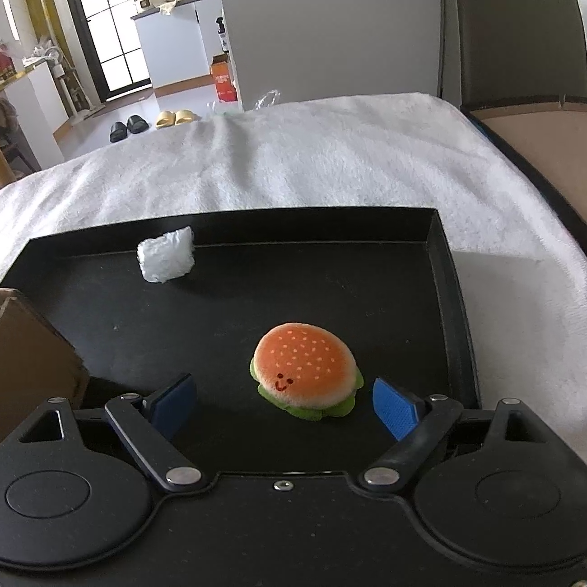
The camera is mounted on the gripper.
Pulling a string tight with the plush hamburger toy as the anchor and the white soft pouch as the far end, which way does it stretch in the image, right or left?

left

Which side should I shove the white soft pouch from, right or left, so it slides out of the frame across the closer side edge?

right

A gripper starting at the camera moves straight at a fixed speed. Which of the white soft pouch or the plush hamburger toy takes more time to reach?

the white soft pouch

